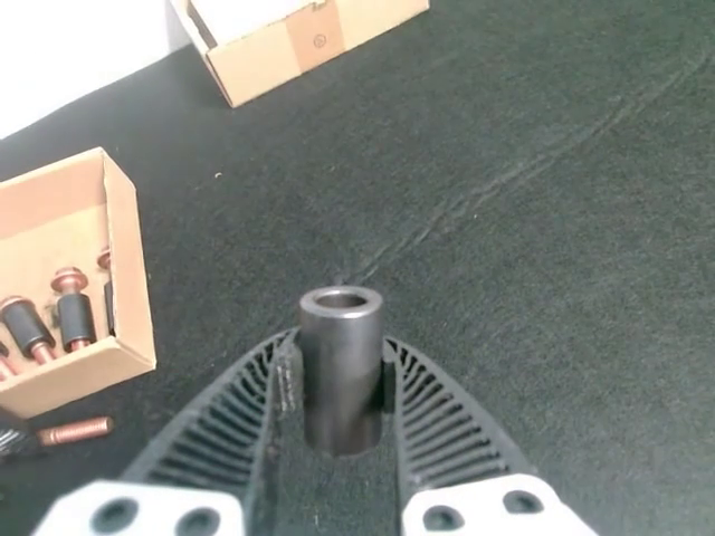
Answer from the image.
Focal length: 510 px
Prompt: Which is further into the scene, the dark sleeve at pixel (340,380) or the surface at (413,500)?
(1) the dark sleeve at pixel (340,380)
(2) the surface at (413,500)
Response: (1) the dark sleeve at pixel (340,380)

Prompt: Give an estimate of the distance between the dark sleeve at pixel (340,380) and the surface at (63,381).
(1) 13.0 cm
(2) 42.8 cm
(3) 23.6 cm
Response: (3) 23.6 cm

Prompt: From where the camera sits, does the surface at (645,326) lie nearer than the surface at (434,506)?
(1) Yes
(2) No
Response: (2) No

Prompt: depth from camera for the surface at (63,381)
(1) 46.7 cm
(2) 28.8 cm
Response: (2) 28.8 cm

